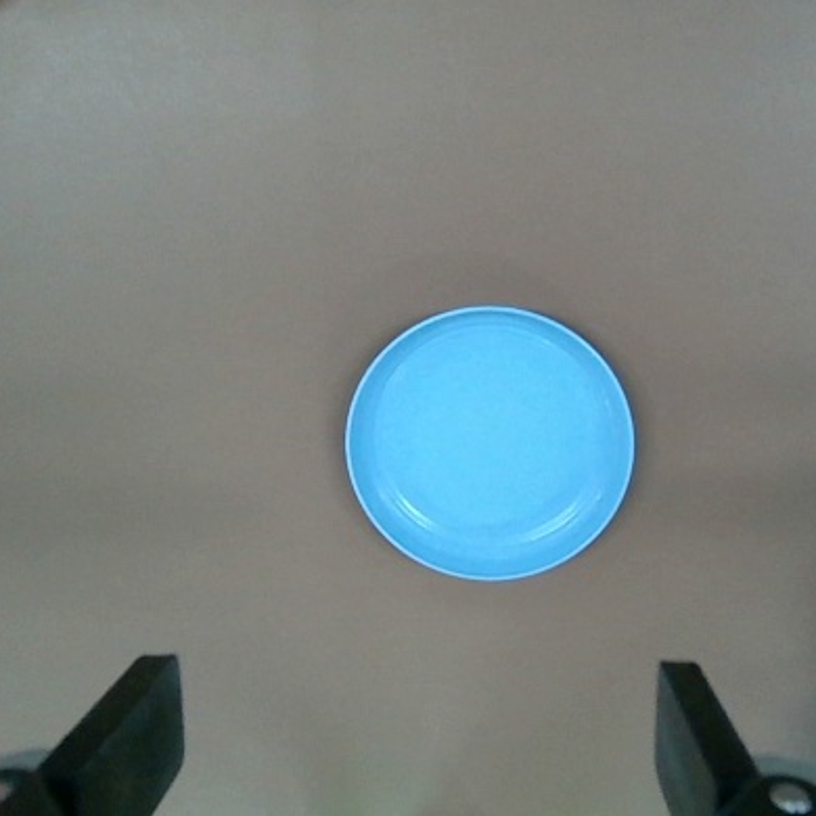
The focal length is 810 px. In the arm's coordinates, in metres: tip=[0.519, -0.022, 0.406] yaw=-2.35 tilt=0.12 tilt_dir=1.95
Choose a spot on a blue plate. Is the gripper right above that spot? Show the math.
Blue plate: pixel (490, 442)
Spot straight below the gripper: (486, 340)
Error right in the picture ~ 0.002 m
Error up in the picture ~ -0.074 m
Picture right, in the arm's axes = (cos(yaw), sin(yaw)) = (cos(-2.35), sin(-2.35)) = (-0.703, -0.711)
Picture up, in the arm's axes = (-sin(yaw), cos(yaw)) = (0.711, -0.703)
Move = error right * picture right + error up * picture up = 0.002 * (-0.703, -0.711) + (-0.074) * (0.711, -0.703) = (-0.054, 0.051) m
Target = tip + move = (0.519, -0.022) + (-0.054, 0.051) = (0.465, 0.029) m
Distance to move = sqrt((-0.054)**2 + 0.051**2) = 0.074 m
Lined up (within 0.02 m)? 0.074 >= 0.02, so no
